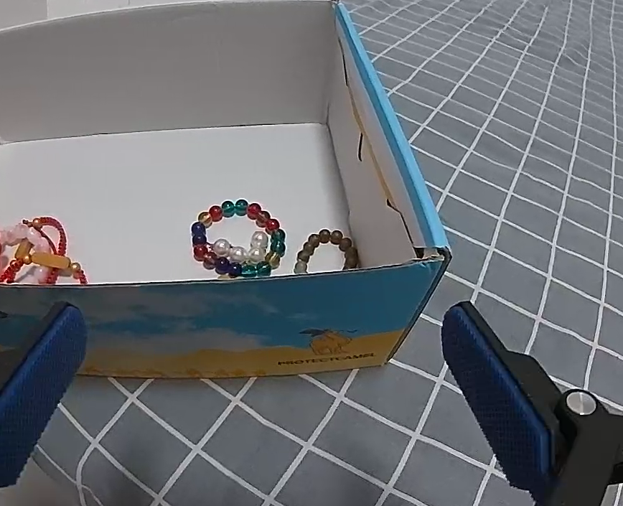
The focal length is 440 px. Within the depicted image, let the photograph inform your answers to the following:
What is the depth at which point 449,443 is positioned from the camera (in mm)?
227

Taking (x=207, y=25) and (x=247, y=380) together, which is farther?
(x=207, y=25)

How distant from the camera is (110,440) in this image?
0.218 meters

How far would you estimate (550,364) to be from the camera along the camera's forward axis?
256mm

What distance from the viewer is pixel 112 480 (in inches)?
8.13

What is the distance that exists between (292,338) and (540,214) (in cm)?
24.7

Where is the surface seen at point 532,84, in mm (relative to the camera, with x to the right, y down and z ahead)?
(284, -199, 478)

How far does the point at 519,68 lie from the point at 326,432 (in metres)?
0.509

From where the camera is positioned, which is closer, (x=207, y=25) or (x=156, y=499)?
(x=156, y=499)

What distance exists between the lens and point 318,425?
0.235 meters

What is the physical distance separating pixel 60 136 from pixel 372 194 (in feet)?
0.954

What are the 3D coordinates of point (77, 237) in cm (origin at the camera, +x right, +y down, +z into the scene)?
(-17.2, -0.7, 29.4)

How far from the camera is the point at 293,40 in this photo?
12.28 inches

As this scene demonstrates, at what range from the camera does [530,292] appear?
0.286 meters

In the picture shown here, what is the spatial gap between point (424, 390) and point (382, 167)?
0.132 m

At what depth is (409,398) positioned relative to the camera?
246 mm

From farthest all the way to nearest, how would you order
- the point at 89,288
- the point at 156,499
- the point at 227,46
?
1. the point at 227,46
2. the point at 156,499
3. the point at 89,288
